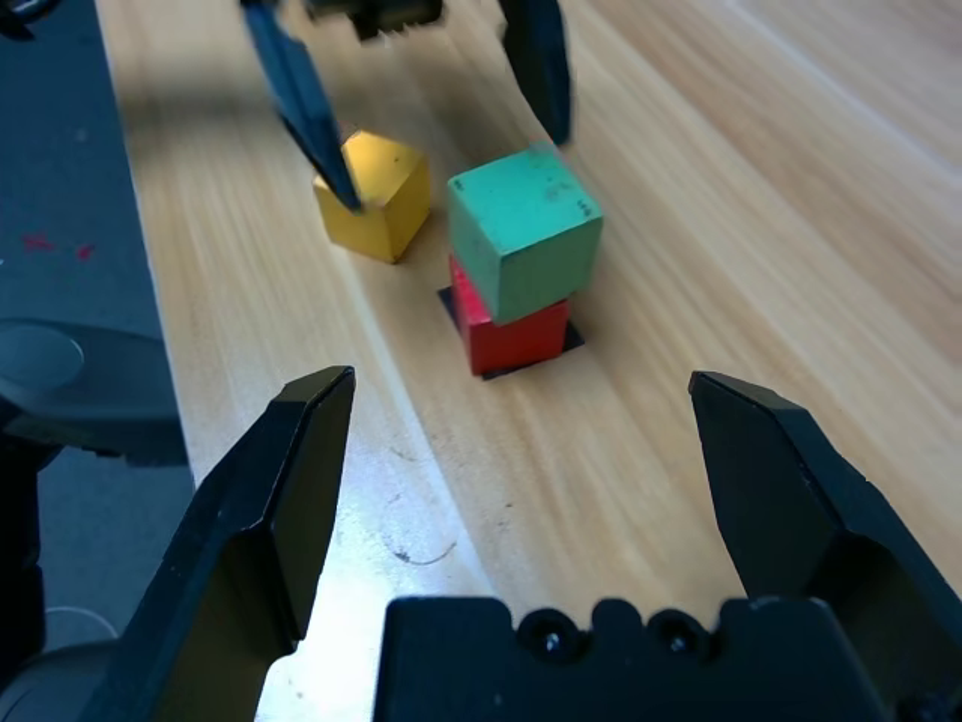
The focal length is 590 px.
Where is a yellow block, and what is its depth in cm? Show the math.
Position in the image: (393, 181)
Opposite edges: (350, 249), (393, 141)
Size in pixels = √((393 − 350)² + (249 − 141)²) = 116 px
Actual size ≈ 5.4 cm
Depth = focal length × actual size / size in pixels = 590 × 5.4 / 116 = 27.5 cm
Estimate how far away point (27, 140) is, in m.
1.471
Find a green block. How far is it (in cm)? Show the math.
Position in the image: (526, 224)
Opposite edges: (495, 161), (558, 300)
Size in pixels = √((558 − 495)² + (300 − 161)²) = 153 px
Actual size ≈ 5.4 cm
Depth = focal length × actual size / size in pixels = 590 × 5.4 / 153 = 20.8 cm
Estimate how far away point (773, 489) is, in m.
0.095
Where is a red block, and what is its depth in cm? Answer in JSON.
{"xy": [532, 339], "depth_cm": 23.9}
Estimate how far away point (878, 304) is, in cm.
26.5
